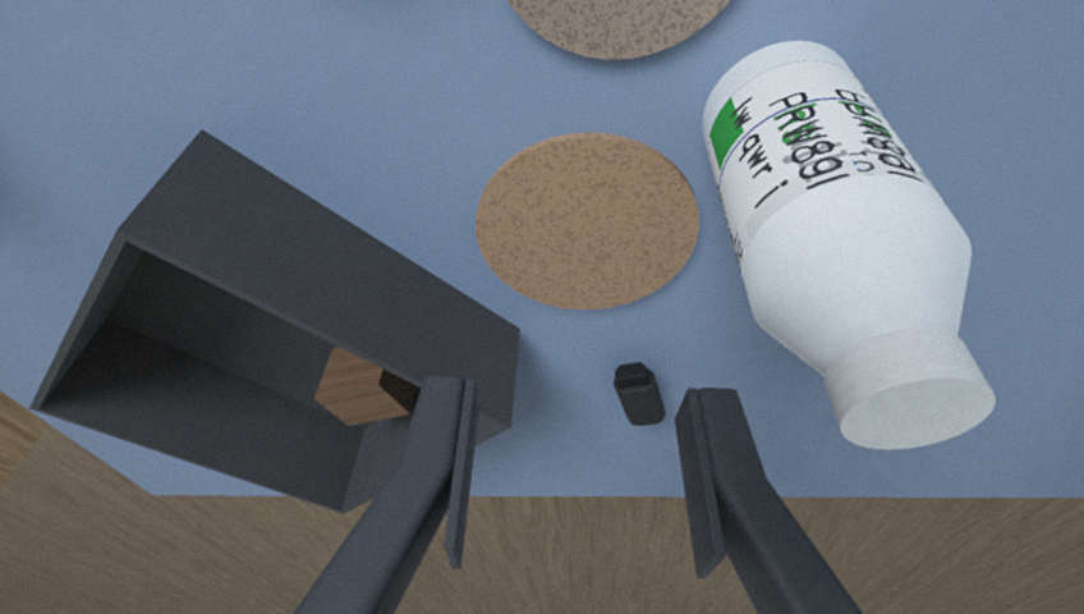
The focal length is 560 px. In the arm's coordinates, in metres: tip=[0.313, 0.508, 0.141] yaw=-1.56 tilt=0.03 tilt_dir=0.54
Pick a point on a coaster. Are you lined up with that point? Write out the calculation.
Coaster: pixel (587, 221)
Going straight down, the gripper lands at: (578, 106)
Error right in the picture ≈ 0.008 m
Error up in the picture ≈ -0.052 m
Picture right, in the arm's axes = (cos(yaw), sin(yaw)) = (cos(-1.56), sin(-1.56)) = (0.011, -1.000)
Picture up, in the arm's axes = (-sin(yaw), cos(yaw)) = (1.000, 0.011)
Move = error right × picture right + error up × picture up = 0.008 × (0.011, -1.000) + (-0.052) × (1.000, 0.011) = (-0.052, -0.009) m
Target = tip + move = (0.313, 0.508) + (-0.052, -0.009) = (0.261, 0.499) m
Distance to move = √((-0.052)² + (-0.009)²) = 0.053 m
Lined up (within 0.02 m)? 0.053 ≥ 0.02, so no
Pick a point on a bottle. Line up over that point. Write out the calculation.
Bottle: pixel (845, 246)
Going straight down, the gripper lands at: (578, 106)
Error right in the picture ≈ 0.061 m
Error up in the picture ≈ 0.020 m, ignoring height (the point only appears below the landing spot because of the viewpoint)
Picture right, in the arm's axes = (cos(yaw), sin(yaw)) = (cos(-1.56), sin(-1.56)) = (0.011, -1.000)
Picture up, in the arm's axes = (-sin(yaw), cos(yaw)) = (1.000, 0.011)
Move = error right × picture right + error up × picture up = 0.061 × (0.011, -1.000) + 0.020 × (1.000, 0.011) = (0.021, -0.061) m
Target = tip + move = (0.313, 0.508) + (0.021, -0.061) = (0.334, 0.447) m
Distance to move = √(0.021² + (-0.061)²) = 0.065 m
Lined up before the move (within 0.02 m)? 0.065 ≥ 0.02, so no
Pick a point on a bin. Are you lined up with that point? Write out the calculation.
Bin: pixel (248, 361)
Going straight down, the gripper lands at: (578, 106)
Error right in the picture ≈ -0.188 m
Error up in the picture ≈ -0.176 m
Picture right, in the arm's axes = (cos(yaw), sin(yaw)) = (cos(-1.56), sin(-1.56)) = (0.011, -1.000)
Picture up, in the arm's axes = (-sin(yaw), cos(yaw)) = (1.000, 0.011)
Move = error right × picture right + error up × picture up = -0.188 × (0.011, -1.000) + (-0.176) × (1.000, 0.011) = (-0.178, 0.186) m
Target = tip + move = (0.313, 0.508) + (-0.178, 0.186) = (0.135, 0.694) m
Distance to move = √((-0.178)² + 0.186²) = 0.257 m
Lined up (within 0.02 m)? 0.257 ≥ 0.02, so no
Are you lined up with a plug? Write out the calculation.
Plug: pixel (639, 394)
Going straight down, the gripper lands at: (578, 106)
Error right in the picture ≈ 0.049 m
Error up in the picture ≈ -0.171 m
Picture right, in the arm's axes = (cos(yaw), sin(yaw)) = (cos(-1.56), sin(-1.56)) = (0.011, -1.000)
Picture up, in the arm's axes = (-sin(yaw), cos(yaw)) = (1.000, 0.011)
Move = error right × picture right + error up × picture up = 0.049 × (0.011, -1.000) + (-0.171) × (1.000, 0.011) = (-0.170, -0.051) m
Target = tip + move = (0.313, 0.508) + (-0.170, -0.051) = (0.143, 0.457) m
Distance to move = √((-0.170)² + (-0.051)²) = 0.177 m
Lined up (within 0.02 m)? 0.177 ≥ 0.02, so no
